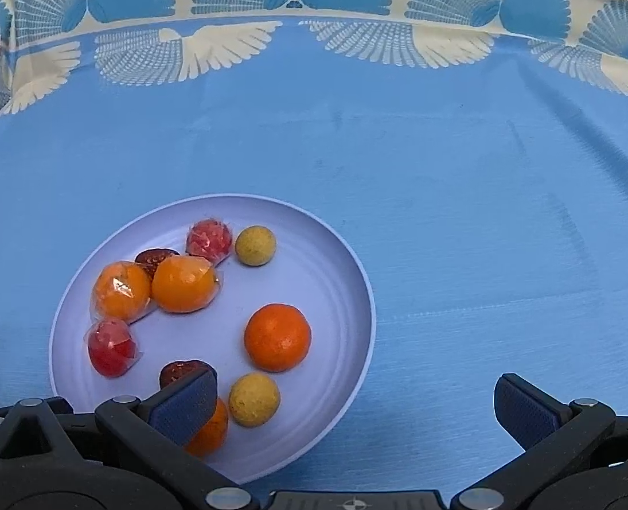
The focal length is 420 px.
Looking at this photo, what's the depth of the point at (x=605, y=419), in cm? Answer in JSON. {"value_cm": 7.2}
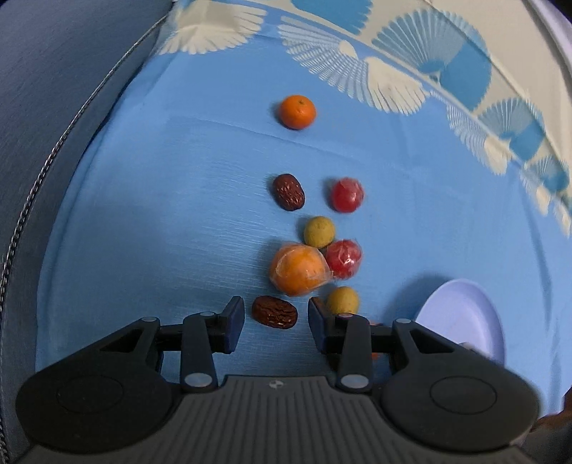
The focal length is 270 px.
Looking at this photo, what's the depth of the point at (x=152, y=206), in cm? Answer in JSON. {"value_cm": 19.4}
